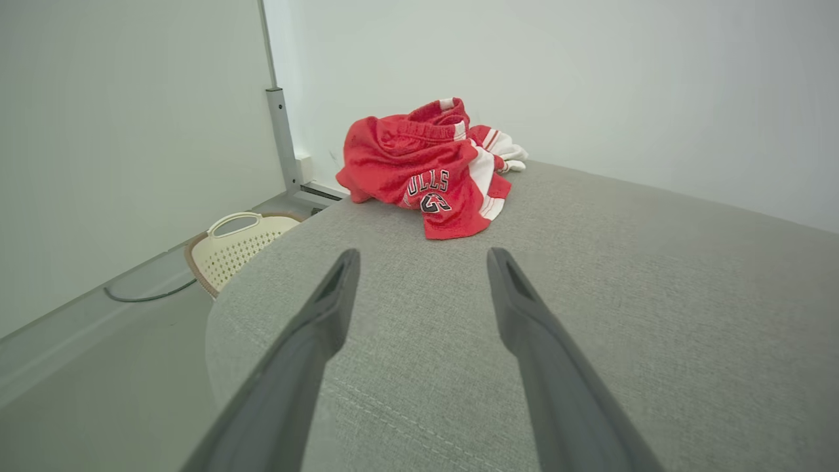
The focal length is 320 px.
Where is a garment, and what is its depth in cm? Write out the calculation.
Position in the image: (423, 161)
Edge pixels: (353, 124), (504, 198)
Size in pixels = sqrt((504 - 353)**2 + (198 - 124)**2) = 168 px
Real size ~ 19.9 cm
Depth = focal length * real size / size in pixels = 320 * 19.9 / 168 = 37.9 cm
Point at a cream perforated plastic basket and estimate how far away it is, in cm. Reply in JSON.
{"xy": [219, 253], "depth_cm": 75.5}
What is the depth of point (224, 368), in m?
0.26
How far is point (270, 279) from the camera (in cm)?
31.0
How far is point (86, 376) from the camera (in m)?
0.61
